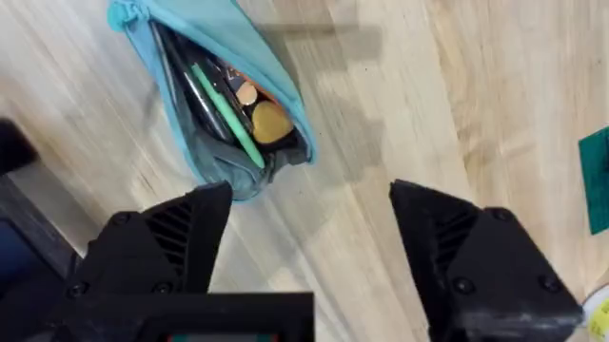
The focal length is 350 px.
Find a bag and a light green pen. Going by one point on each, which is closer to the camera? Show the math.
Bag: at (210, 22), depth ≈ 25.2 cm
Light green pen: at (216, 96), depth ≈ 30.2 cm
Comparison: 25.2 < 30.2
Answer: bag
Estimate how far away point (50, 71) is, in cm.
31.7
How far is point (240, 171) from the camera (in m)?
0.323
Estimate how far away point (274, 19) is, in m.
0.327
